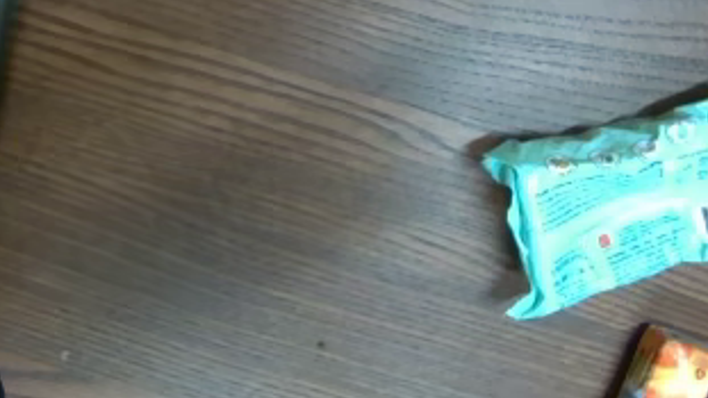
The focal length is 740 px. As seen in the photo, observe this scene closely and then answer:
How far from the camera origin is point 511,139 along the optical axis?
333 mm

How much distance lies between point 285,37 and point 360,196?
0.258 feet

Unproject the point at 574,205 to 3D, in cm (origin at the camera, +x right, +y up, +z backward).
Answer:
(9.1, -0.2, -30.8)

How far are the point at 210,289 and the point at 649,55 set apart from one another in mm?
225

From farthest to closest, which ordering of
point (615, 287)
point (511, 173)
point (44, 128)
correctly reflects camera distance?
point (615, 287) > point (44, 128) > point (511, 173)

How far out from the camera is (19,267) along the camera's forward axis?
338 mm

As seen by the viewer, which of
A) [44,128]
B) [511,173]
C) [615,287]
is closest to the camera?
[511,173]

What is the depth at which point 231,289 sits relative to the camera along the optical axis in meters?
0.343

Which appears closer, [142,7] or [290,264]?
[142,7]

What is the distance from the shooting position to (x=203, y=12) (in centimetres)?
31.8

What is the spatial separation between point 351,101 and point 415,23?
0.145 feet

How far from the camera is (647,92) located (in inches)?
13.03

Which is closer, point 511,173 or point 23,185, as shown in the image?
point 511,173

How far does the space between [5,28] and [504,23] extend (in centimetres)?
21.2

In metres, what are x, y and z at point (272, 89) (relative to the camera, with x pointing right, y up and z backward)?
(-0.036, 0.049, -0.326)

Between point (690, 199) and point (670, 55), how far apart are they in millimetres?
65

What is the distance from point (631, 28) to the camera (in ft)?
1.067

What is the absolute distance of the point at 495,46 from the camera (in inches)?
12.79

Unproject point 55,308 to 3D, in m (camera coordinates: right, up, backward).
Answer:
(-0.137, -0.050, -0.342)

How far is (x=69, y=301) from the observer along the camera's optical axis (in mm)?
342

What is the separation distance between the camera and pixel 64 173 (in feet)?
1.084

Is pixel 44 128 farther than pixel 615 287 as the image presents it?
No

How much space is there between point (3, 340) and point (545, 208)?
0.822 feet
